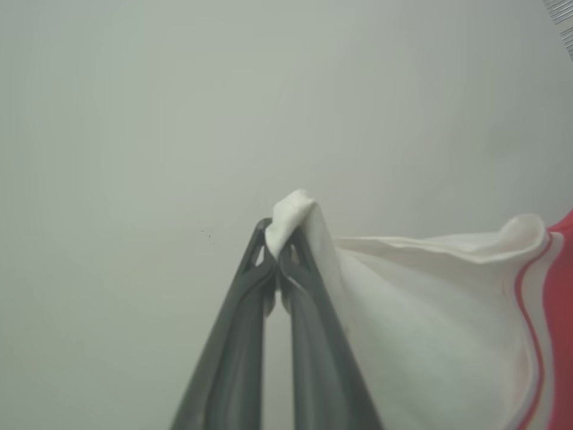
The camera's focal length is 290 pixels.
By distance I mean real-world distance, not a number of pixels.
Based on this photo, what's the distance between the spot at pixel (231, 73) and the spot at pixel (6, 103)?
approximately 14.1 in
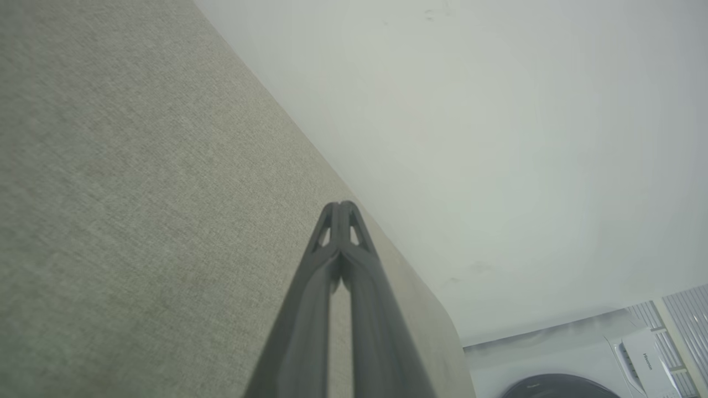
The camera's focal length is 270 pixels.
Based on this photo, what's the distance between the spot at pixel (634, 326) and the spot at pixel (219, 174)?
approximately 54.2 in
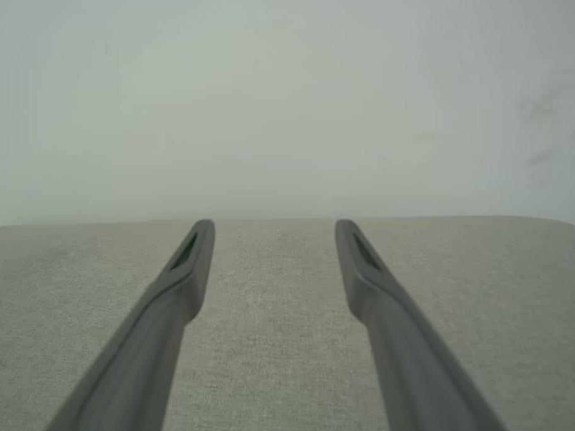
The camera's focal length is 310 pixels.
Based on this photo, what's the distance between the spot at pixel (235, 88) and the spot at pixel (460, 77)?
approximately 14.4 in
